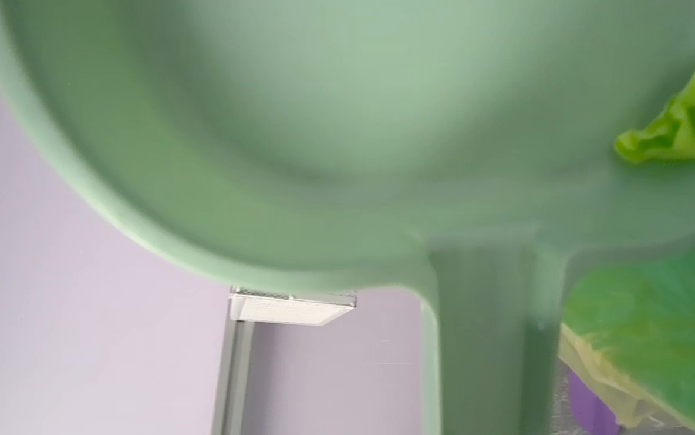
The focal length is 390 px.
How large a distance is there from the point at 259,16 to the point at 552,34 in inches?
2.34

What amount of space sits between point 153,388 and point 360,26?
0.483 m

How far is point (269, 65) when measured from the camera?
0.077m

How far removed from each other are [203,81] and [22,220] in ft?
1.725

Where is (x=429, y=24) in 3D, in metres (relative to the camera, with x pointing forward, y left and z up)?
(0.078, -0.016, 0.034)

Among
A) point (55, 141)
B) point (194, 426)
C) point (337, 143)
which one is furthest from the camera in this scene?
point (194, 426)

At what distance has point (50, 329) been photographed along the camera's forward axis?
469mm

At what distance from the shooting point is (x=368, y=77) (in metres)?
0.080

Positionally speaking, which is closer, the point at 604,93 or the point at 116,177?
the point at 116,177

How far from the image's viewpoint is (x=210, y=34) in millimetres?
75

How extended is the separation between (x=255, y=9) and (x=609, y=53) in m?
0.077

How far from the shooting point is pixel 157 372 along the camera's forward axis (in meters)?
0.467

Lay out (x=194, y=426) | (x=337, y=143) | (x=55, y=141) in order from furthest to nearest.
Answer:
(x=194, y=426) > (x=337, y=143) > (x=55, y=141)

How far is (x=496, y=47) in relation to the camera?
0.081m

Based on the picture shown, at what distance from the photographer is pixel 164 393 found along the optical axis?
46.0 cm

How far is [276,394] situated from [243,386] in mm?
42

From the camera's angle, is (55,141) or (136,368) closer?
(55,141)

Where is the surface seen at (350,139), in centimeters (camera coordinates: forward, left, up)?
(8.3, -0.2, 1.4)

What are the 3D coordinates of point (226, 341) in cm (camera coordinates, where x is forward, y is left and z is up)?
(47.3, 13.1, -13.3)

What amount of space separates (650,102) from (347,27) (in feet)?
0.252

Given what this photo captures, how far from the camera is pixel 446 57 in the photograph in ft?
0.263

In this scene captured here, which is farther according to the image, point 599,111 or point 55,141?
point 599,111

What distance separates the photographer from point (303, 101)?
3.15 inches
